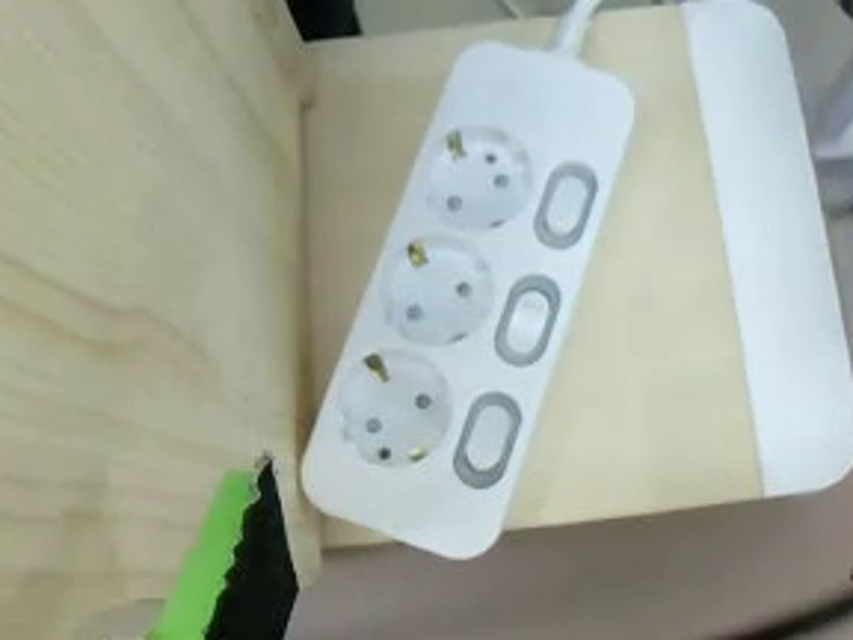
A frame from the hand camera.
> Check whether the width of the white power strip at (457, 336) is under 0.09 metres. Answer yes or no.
Yes
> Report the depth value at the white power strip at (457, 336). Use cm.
About 35.4 centimetres
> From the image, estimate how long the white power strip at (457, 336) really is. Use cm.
About 17.6 centimetres
